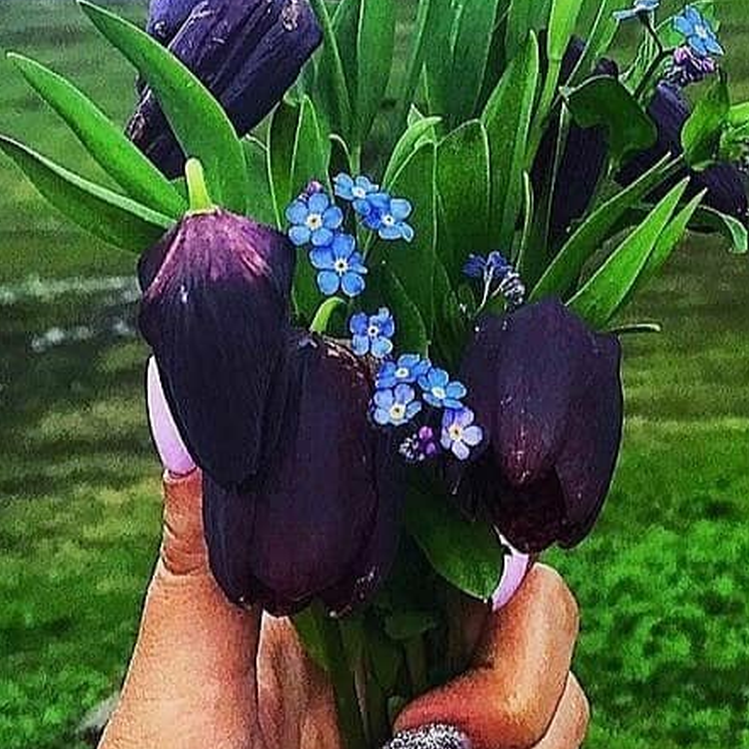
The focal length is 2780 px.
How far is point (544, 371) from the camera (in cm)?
44.5
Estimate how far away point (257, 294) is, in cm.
41.9
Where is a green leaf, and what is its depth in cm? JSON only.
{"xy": [376, 5], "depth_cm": 51.3}
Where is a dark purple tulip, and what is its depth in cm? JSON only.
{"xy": [311, 493], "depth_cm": 42.8}
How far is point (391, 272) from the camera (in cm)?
46.5
